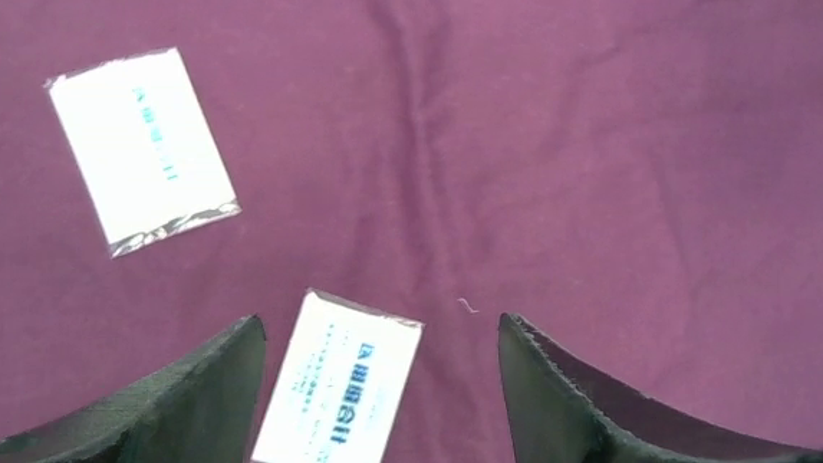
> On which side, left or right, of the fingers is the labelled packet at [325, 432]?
left
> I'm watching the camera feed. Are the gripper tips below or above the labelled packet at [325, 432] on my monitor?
above
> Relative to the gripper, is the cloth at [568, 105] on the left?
no
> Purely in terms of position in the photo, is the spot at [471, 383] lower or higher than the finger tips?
lower
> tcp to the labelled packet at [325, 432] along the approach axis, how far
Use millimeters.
5
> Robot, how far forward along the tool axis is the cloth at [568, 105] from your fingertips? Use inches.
5.8
